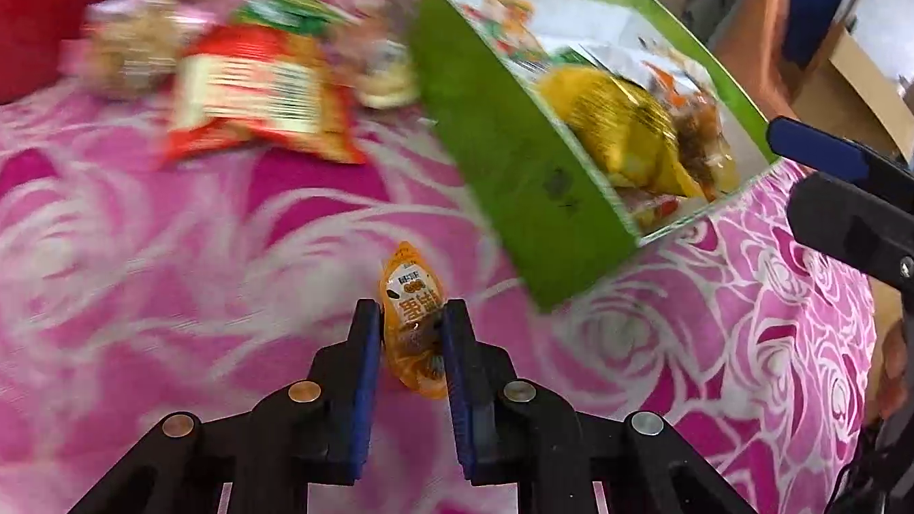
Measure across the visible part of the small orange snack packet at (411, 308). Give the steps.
Real size ≈ 4.7 cm
Endpoints: (411, 390), (412, 244)
Size in pixels = sqrt((412 - 411)^2 + (390 - 244)^2) = 146 px
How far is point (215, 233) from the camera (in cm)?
15.5
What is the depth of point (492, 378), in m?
0.085
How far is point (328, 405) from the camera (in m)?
0.076
